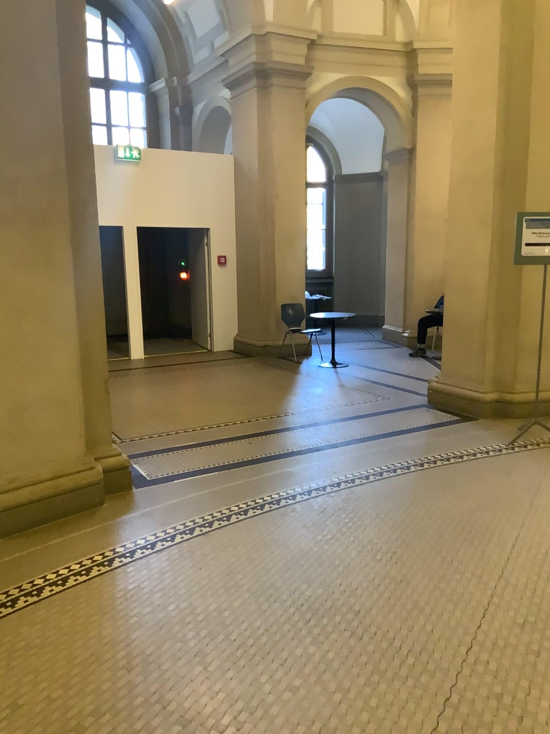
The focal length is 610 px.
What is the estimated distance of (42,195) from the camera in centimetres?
340

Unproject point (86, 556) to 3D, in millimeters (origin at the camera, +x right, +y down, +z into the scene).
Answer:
(-958, 1006, 3105)

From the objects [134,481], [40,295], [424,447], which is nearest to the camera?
[40,295]

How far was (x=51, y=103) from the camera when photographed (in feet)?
11.0

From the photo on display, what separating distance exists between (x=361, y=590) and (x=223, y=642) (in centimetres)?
69

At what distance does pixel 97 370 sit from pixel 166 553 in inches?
51.8

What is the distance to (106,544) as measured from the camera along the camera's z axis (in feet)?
10.6

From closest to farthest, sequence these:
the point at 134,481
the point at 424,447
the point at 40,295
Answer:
the point at 40,295, the point at 134,481, the point at 424,447

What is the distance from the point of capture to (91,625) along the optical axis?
2529mm

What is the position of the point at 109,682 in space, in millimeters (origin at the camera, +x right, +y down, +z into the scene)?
(-594, 1163, 2191)

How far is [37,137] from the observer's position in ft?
10.9

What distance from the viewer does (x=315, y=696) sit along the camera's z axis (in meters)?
2.12

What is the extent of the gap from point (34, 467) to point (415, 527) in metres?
2.21

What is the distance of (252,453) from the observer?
4.66m

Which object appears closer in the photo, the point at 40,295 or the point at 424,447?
the point at 40,295

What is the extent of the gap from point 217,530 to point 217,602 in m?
0.72

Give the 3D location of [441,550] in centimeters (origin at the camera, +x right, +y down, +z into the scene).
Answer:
(86, 98, 312)

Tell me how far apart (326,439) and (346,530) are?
1.60m

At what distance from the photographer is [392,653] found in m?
2.33

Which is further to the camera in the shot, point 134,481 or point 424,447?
point 424,447

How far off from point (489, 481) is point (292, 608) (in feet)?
6.43

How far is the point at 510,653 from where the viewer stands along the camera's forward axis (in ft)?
7.61
